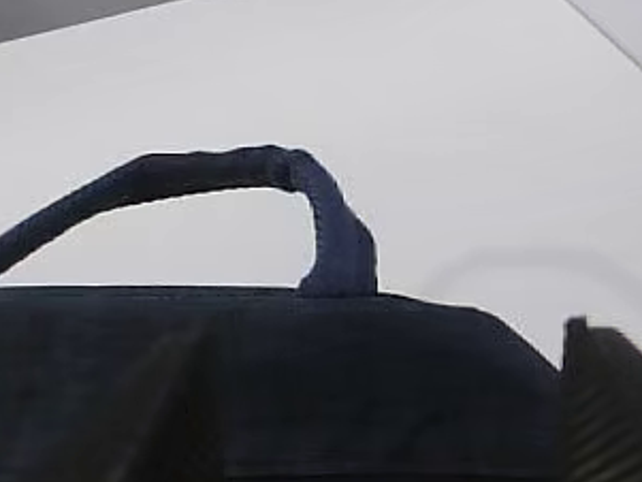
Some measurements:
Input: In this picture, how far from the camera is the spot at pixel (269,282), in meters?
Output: Estimated at 0.545 m.
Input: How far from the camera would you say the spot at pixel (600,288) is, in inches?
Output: That's 20.2 in.
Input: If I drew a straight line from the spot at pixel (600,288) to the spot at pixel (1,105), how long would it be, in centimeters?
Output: Roughly 41.2 cm in a straight line.
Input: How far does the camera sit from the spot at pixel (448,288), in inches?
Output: Close to 20.7 in.
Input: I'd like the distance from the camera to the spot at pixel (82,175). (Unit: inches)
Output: The camera is 24.9 in from the spot at pixel (82,175).
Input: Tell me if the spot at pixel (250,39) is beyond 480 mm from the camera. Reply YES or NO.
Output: YES.
